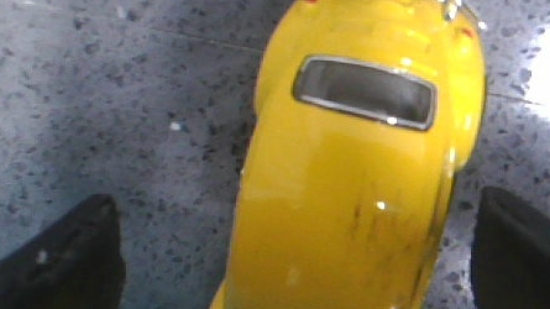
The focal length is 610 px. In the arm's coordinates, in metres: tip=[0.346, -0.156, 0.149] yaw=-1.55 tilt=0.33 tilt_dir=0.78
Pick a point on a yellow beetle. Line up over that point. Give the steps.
Yellow beetle: at (345, 204)
Where the gripper would land: (289, 264)
Offset right in the image: about 0.011 m
Offset up in the image: about 0.016 m
Image right, in the arm's axes = (cos(yaw), sin(yaw)) = (cos(-1.55), sin(-1.55)) = (0.021, -1.000)
Image up, in the arm's axes = (-sin(yaw), cos(yaw)) = (1.000, 0.021)
Move = offset right * image right + offset up * image up = 0.011 * (0.021, -1.000) + 0.016 * (1.000, 0.021) = (0.016, -0.011) m
New position = tip + move = (0.346, -0.156) + (0.016, -0.011) = (0.362, -0.167) m
Distance to move = sqrt(0.016^2 + (-0.011)^2) = 0.019 m
Already lined up (within 0.02 m)? 0.019 < 0.02, so yes
